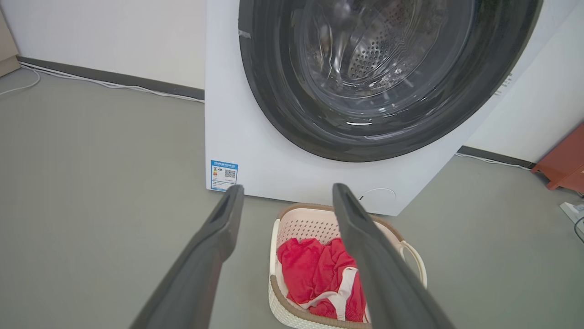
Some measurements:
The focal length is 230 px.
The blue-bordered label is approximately 7.4 centimeters in width.
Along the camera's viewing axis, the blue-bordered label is 67.0 centimeters out.
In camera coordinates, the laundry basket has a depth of 57.7 centimeters.
